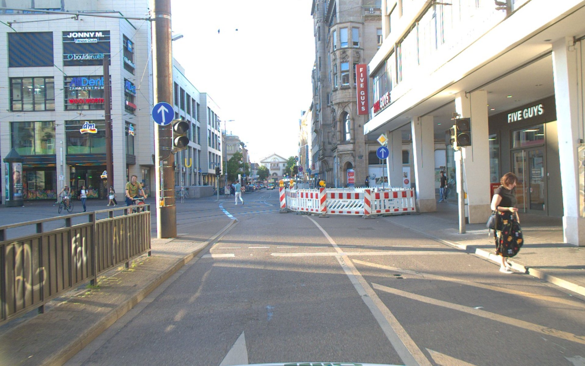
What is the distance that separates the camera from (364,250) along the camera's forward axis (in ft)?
35.7

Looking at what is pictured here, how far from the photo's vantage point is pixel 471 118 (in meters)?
16.1

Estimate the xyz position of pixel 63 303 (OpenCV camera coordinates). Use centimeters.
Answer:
(-275, 138, 578)

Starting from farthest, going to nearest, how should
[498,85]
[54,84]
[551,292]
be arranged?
[54,84] > [498,85] > [551,292]

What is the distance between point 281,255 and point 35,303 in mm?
5742

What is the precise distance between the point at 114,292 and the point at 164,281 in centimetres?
127

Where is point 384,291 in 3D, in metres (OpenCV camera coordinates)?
(1.22, 1.48, 6.90)

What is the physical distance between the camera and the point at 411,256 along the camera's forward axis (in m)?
9.96

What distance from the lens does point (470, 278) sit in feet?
25.7

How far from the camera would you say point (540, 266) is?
8289mm

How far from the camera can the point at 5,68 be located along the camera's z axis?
50493 mm

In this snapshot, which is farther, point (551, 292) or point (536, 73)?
point (536, 73)

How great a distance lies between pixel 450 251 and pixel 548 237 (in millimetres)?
2684

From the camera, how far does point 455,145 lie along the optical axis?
13770 millimetres

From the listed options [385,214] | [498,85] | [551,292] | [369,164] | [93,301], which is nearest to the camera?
[93,301]

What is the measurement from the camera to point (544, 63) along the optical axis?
41.0 ft

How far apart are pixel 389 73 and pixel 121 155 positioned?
34.5 metres

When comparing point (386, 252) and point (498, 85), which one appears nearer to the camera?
point (386, 252)

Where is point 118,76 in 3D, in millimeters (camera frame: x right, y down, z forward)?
(-18499, -10207, 50789)

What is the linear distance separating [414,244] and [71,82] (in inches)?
1885

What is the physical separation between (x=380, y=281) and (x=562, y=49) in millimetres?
6496

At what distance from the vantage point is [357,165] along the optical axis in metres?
51.4

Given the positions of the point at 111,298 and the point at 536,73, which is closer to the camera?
the point at 111,298
